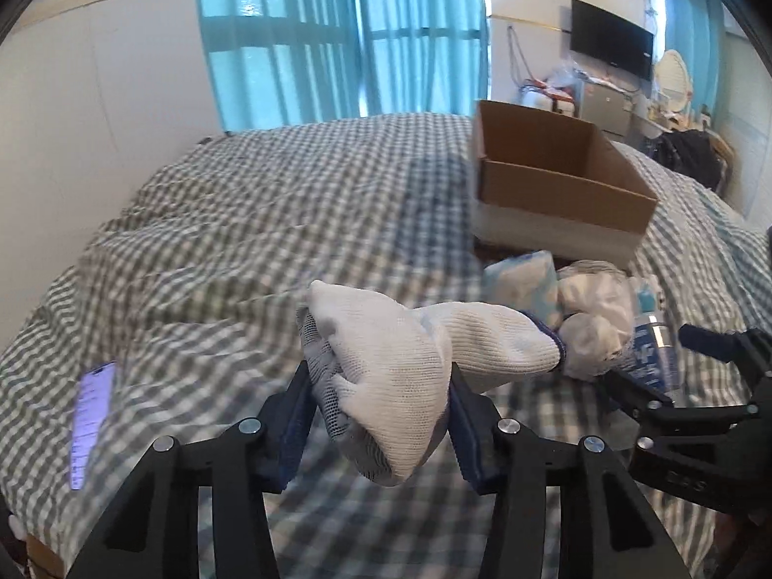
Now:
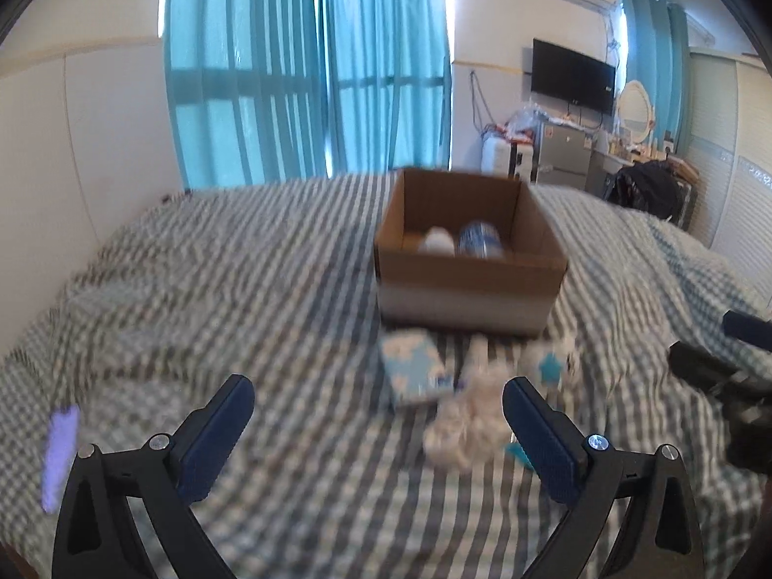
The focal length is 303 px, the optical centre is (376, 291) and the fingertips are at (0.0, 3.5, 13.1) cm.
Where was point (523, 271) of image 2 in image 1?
[619, 200]
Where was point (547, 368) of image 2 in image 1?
[646, 299]
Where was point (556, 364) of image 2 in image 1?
[651, 297]
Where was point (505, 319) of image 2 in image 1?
[598, 251]
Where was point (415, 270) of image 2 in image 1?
[520, 190]
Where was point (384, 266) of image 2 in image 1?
[490, 184]
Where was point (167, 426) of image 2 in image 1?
[232, 372]
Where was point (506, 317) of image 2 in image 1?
[599, 248]
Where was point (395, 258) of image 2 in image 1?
[503, 173]
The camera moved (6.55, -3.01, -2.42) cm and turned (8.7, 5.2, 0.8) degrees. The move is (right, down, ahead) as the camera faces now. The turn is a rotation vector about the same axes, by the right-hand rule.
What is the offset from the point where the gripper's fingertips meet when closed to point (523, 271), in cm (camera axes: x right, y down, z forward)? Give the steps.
In image 1: (619, 200)
Lens distortion: too large to triangulate
Depth ≈ 24.5 cm
Right of the camera ≈ 13.0 cm
Down from the camera ≈ -1.8 cm
From the fingertips = (right, down, depth) − fingertips = (13.0, -1.8, 24.5) − (0.0, 3.5, 13.1) = (13.0, -5.3, 11.4) cm
Between the fingers? no
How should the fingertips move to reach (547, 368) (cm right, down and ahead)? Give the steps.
In image 1: (646, 299)
Lens distortion: too large to triangulate
Depth ≈ 22.5 cm
Right of the camera ≈ 14.7 cm
Down from the camera ≈ 6.6 cm
From the fingertips = (right, down, depth) − fingertips = (14.7, 6.6, 22.5) − (0.0, 3.5, 13.1) = (14.7, 3.1, 9.4) cm
Between the fingers? no
